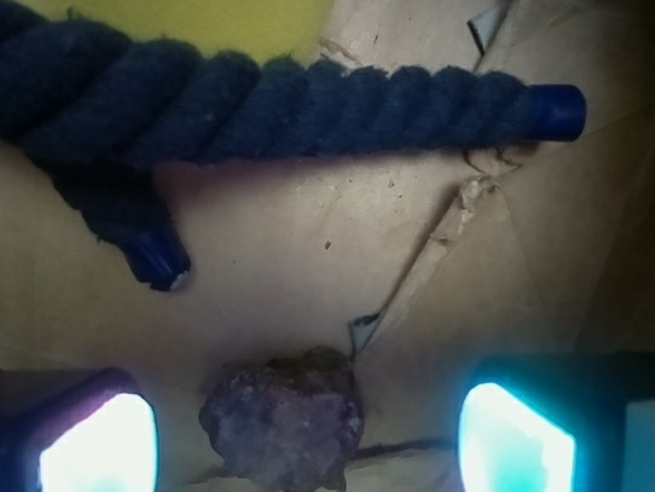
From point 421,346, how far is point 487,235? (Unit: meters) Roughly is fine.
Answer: The distance from point 421,346 to point 487,235 is 0.03 m.
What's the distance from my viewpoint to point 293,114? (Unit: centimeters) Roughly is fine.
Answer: The distance from the camera to point 293,114 is 6 cm.
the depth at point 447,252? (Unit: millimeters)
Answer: The camera is separated from point 447,252 by 105 mm.
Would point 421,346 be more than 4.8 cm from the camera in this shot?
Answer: Yes.
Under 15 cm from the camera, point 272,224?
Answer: Yes.
